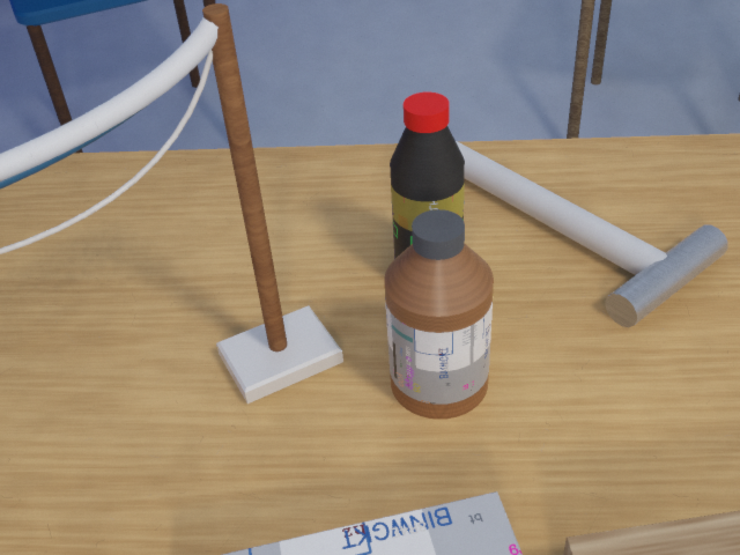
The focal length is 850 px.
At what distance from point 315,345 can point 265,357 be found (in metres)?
0.035

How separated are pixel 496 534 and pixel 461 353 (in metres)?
0.113

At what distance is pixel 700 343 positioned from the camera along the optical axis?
1.902 ft

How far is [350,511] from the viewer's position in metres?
0.497

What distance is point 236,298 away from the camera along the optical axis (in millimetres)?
642

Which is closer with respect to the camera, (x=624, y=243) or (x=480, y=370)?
(x=480, y=370)

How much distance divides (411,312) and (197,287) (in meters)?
0.229

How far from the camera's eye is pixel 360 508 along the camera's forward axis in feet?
1.634

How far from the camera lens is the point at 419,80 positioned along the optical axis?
238.7 cm

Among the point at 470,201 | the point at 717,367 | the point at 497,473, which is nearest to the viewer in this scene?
the point at 497,473

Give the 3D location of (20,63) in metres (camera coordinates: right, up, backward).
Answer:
(-1.081, 0.663, -2.616)

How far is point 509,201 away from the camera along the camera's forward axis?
27.46 inches

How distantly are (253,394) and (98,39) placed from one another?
243.7cm

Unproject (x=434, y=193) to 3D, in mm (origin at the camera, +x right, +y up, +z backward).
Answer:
(43, 56, -567)

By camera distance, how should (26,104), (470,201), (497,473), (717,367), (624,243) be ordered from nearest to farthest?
(497,473), (717,367), (624,243), (470,201), (26,104)

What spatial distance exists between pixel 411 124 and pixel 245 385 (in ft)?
0.662

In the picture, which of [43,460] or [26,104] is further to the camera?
[26,104]

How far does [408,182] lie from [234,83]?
0.160 m

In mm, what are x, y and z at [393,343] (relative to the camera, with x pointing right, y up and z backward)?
(15, -41, -523)

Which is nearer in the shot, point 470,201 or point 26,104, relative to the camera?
point 470,201

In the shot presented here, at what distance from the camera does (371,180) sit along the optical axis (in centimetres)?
74.8

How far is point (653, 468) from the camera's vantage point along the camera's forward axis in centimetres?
50.6

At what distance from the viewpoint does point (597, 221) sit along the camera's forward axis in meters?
0.646
